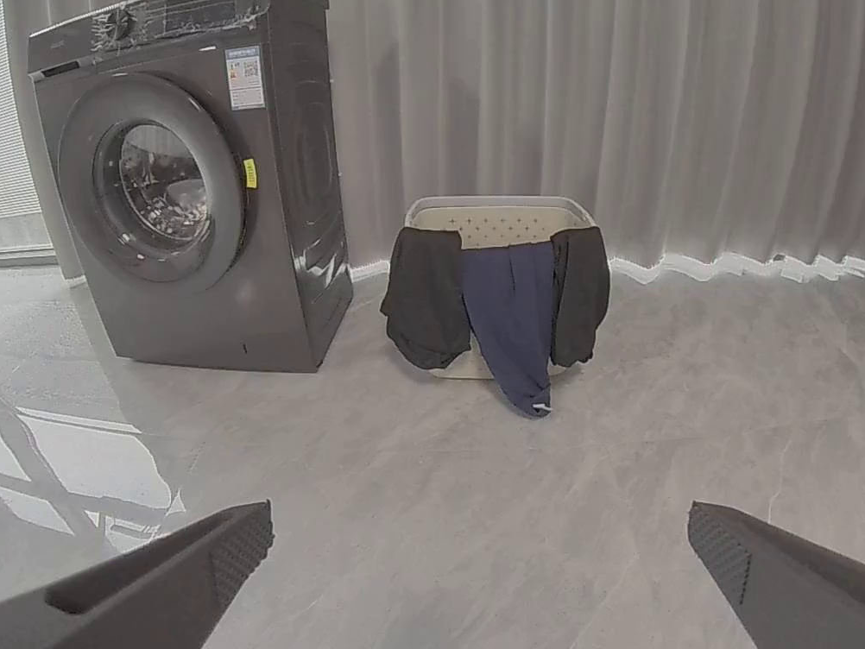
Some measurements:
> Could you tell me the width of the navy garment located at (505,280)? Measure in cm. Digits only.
15.4
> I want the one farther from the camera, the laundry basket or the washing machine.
laundry basket
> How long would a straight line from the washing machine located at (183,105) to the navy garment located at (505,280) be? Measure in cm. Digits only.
69.8
